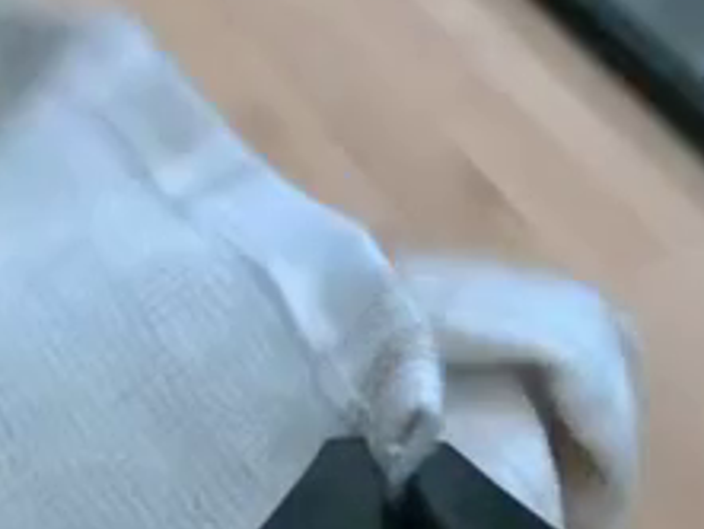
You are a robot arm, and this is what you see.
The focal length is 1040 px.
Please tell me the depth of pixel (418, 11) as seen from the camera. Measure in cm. Approximately 46.4 centimeters.
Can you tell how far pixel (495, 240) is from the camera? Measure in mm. Approximately 370 millimeters.
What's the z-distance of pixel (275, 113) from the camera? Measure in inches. Approximately 15.0 inches.
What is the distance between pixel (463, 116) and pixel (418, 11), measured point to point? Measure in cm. Approximately 7.1 centimeters.
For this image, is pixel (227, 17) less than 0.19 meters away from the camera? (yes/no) No.
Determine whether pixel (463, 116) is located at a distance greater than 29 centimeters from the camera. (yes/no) Yes.
